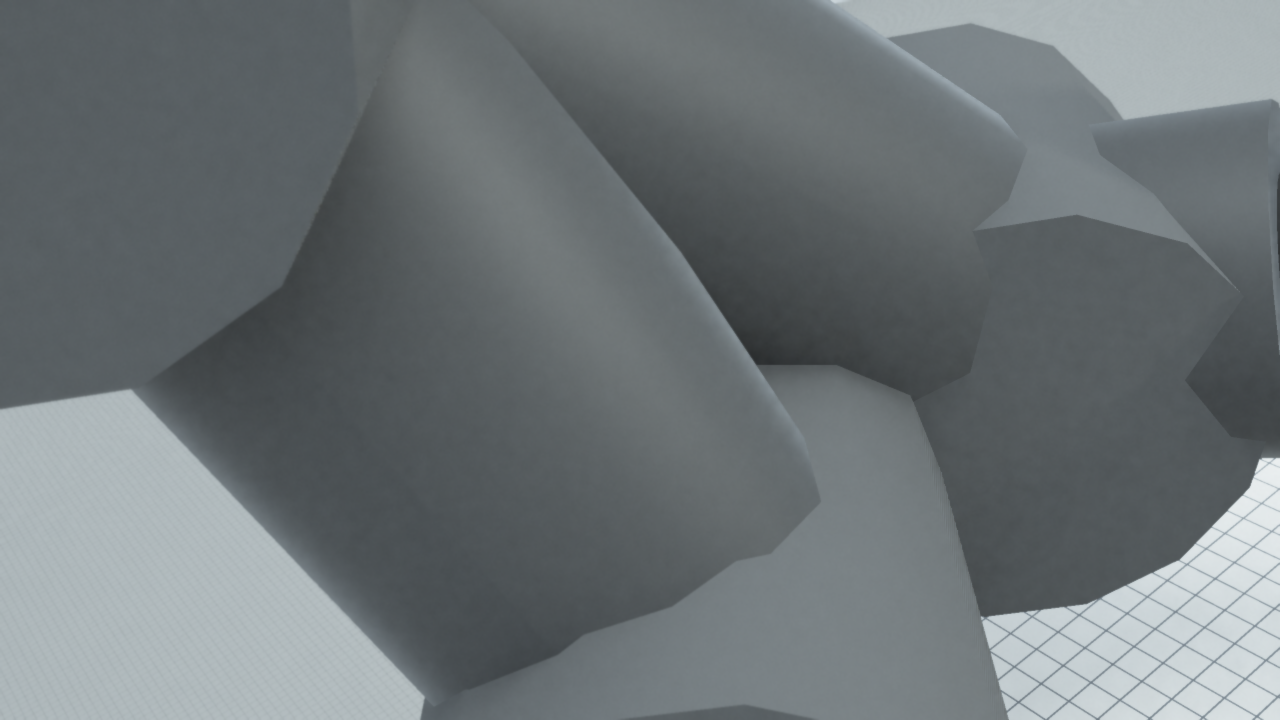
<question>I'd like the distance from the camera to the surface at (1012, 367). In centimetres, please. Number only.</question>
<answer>28.6</answer>
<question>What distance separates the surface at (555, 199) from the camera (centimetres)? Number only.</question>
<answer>19.0</answer>
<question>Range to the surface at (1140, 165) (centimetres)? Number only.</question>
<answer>29.4</answer>
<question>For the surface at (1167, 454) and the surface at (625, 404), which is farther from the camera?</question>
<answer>surface at (1167, 454)</answer>
